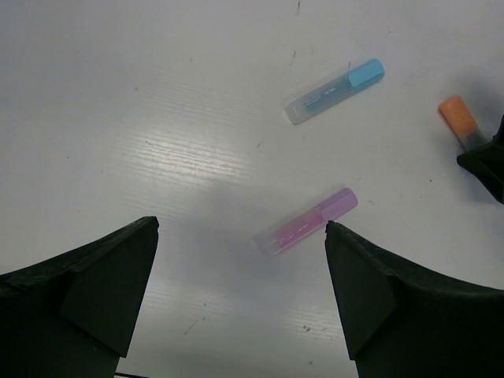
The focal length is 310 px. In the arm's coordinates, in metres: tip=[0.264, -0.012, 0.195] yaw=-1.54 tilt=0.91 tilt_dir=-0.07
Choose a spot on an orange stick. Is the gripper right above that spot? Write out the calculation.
Orange stick: at (459, 120)
Going straight down, the gripper lands at: (224, 210)
Error right in the picture ~ 0.261 m
Error up in the picture ~ 0.104 m
Picture right, in the arm's axes = (cos(yaw), sin(yaw)) = (cos(-1.54), sin(-1.54)) = (0.031, -1.000)
Picture up, in the arm's axes = (-sin(yaw), cos(yaw)) = (1.000, 0.031)
Move = error right * picture right + error up * picture up = 0.261 * (0.031, -1.000) + 0.104 * (1.000, 0.031) = (0.112, -0.258) m
New position = tip + move = (0.264, -0.012) + (0.112, -0.258) = (0.376, -0.270) m
Distance to move = sqrt(0.112**2 + (-0.258)**2) = 0.281 m
Lined up (within 0.02 m)? 0.281 >= 0.02, so no
